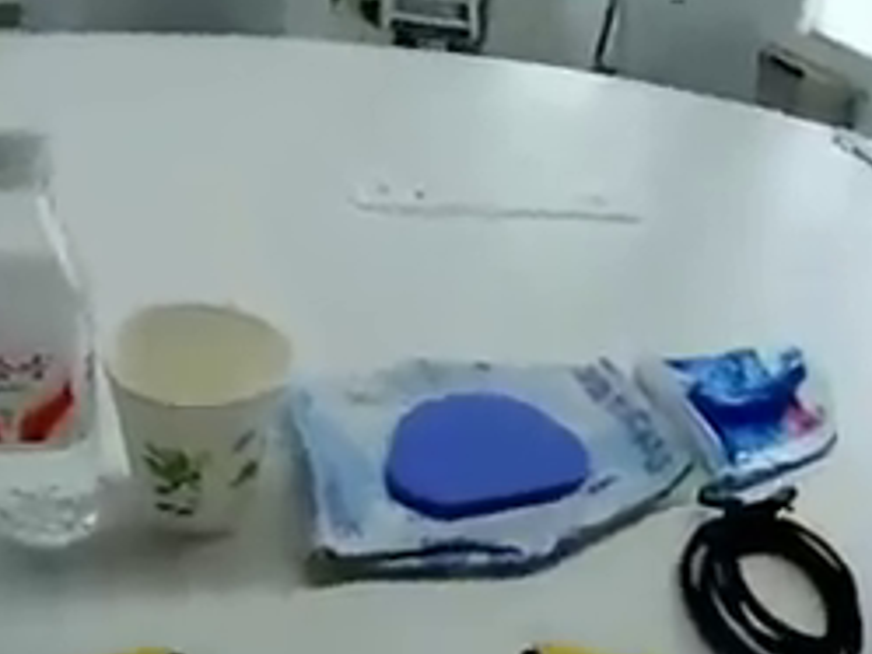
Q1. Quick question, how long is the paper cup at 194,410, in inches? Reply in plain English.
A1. Judging from the image, the paper cup at 194,410 is about 3.7 in long.

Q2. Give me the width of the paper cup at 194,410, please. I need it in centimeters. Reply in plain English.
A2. The real width of the paper cup at 194,410 is roughly 6.3 cm.

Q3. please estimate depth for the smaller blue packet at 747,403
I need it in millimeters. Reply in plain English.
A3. The smaller blue packet at 747,403 has a depth from the camera of 410 mm.

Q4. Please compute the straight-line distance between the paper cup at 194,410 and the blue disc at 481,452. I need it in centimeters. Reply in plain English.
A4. The distance from the paper cup at 194,410 to the blue disc at 481,452 is 16.0 cm.

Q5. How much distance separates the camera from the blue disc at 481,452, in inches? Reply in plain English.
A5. The estimated depth of the blue disc at 481,452 from the camera is 14.1 in.

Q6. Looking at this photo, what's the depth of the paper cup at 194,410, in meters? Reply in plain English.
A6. Along the camera's viewing axis, the paper cup at 194,410 is 0.254 m out.

